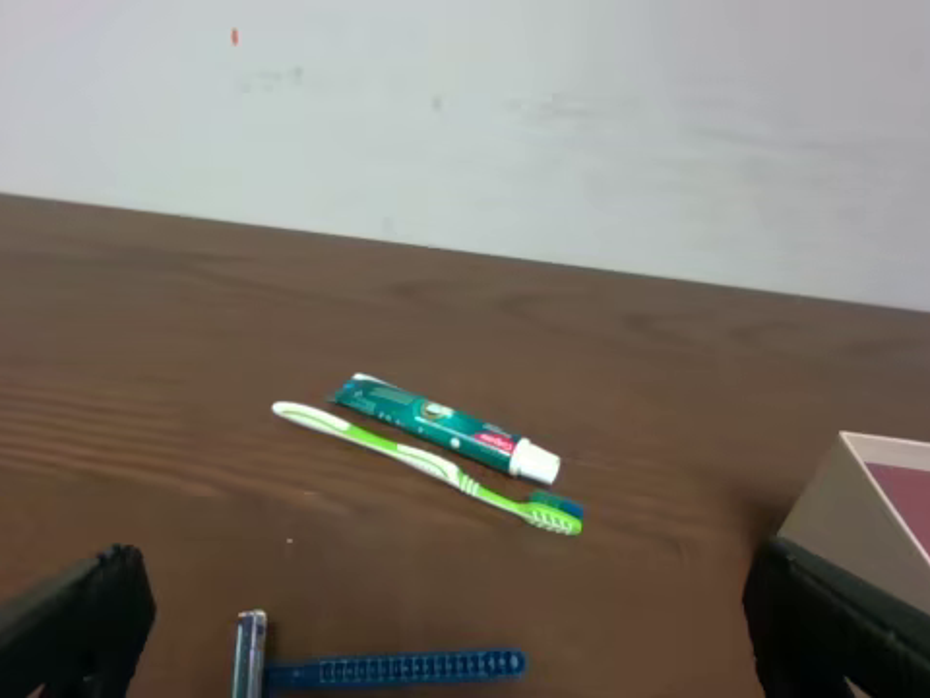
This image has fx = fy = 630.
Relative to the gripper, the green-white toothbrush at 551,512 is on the right.
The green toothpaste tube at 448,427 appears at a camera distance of 0.36 m.
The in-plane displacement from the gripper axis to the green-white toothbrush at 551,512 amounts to 0.06 m right and 0.15 m down.
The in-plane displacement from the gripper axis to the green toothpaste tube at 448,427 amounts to 0.01 m right and 0.13 m down.
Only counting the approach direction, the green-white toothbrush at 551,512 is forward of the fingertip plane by 0.18 m.
